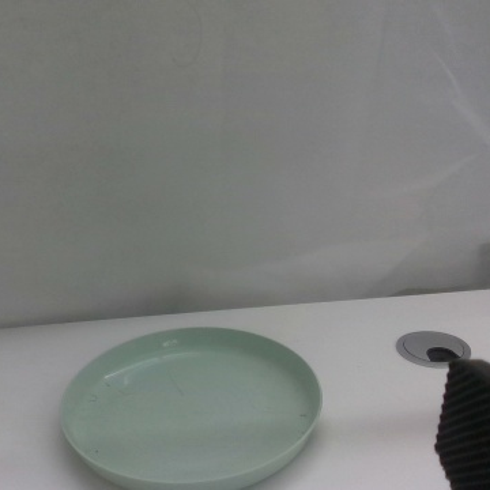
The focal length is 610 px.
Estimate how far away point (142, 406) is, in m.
0.458
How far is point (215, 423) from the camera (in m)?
0.431
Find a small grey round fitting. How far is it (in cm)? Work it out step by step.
Location: (430, 349)
Edge pixels: (398, 349), (470, 349)
Span in pixels = 470 - 398 = 72 px
Real span ≈ 5.6 cm
Depth = focal length × real span / span in pixels = 610 × 5.6 / 72 = 47.4 cm
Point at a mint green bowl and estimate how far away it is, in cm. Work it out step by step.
Location: (191, 407)
Edge pixels: (61, 409), (320, 409)
Span in pixels = 320 - 61 = 259 px
Real span ≈ 18.3 cm
Depth = focal length × real span / span in pixels = 610 × 18.3 / 259 = 43.1 cm
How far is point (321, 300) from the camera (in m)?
0.645
